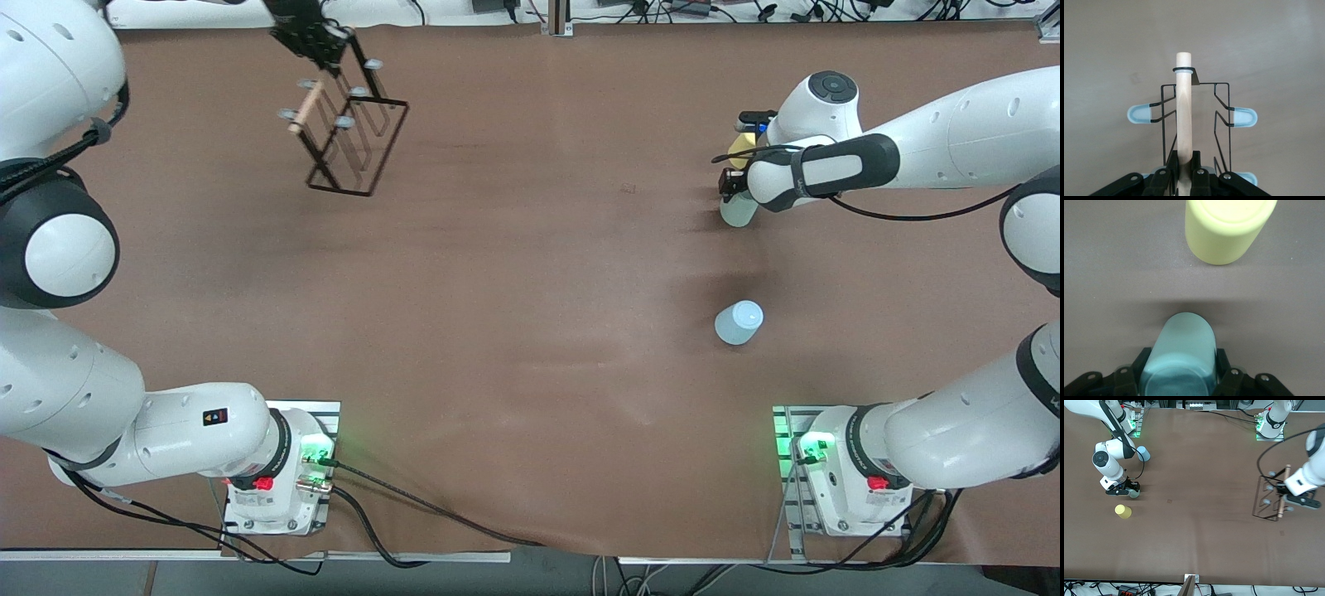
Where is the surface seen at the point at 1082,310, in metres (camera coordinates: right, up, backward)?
(-0.137, -0.014, -0.189)

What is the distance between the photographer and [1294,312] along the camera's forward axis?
7.10 inches

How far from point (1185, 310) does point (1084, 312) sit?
0.403 feet

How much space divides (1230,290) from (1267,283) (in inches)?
1.68

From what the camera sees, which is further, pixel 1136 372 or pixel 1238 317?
pixel 1238 317

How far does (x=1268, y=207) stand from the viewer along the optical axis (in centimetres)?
9.4

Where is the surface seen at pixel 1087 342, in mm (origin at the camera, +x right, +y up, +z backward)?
(-134, -54, -193)

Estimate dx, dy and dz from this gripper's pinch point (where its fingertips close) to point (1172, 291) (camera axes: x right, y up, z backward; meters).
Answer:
(-0.016, 0.068, -0.020)

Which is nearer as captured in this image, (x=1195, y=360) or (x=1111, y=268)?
(x=1195, y=360)

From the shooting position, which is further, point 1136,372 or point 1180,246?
point 1180,246

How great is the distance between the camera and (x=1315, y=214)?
0.17 metres

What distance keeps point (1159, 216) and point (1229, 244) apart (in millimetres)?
102

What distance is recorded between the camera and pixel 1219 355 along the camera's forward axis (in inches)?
5.49

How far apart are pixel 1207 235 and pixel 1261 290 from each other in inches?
4.00

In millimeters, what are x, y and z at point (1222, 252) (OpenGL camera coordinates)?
(24, 40, -138)

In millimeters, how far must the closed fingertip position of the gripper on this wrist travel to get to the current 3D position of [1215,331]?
46

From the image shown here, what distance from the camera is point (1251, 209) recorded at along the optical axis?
94mm

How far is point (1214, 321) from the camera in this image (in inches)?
7.28

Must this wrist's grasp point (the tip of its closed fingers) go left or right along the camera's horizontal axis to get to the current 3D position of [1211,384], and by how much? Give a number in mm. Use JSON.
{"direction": "right", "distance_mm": 22}

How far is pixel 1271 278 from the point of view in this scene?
178 mm

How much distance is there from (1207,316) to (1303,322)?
0.11 m

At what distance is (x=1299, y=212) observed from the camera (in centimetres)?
17.0

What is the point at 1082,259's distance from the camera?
184mm

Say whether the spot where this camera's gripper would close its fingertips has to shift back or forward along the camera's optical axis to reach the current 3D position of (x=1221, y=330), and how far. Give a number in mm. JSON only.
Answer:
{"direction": "forward", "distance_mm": 22}

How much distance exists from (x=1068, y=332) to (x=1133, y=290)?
0.325ft
